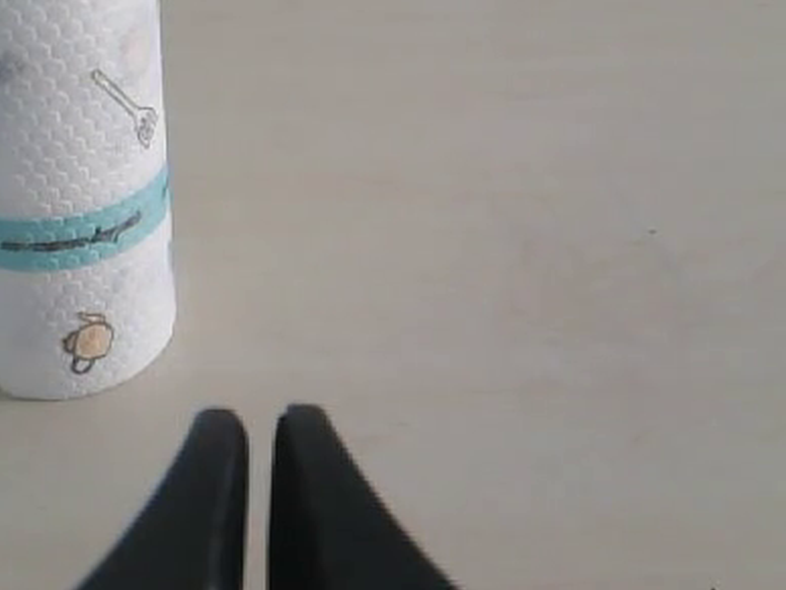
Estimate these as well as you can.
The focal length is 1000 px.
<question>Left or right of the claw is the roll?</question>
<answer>left</answer>
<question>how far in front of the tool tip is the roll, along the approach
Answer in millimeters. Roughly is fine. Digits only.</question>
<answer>191</answer>
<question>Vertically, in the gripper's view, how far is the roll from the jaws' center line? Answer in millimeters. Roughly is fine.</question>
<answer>up 7</answer>
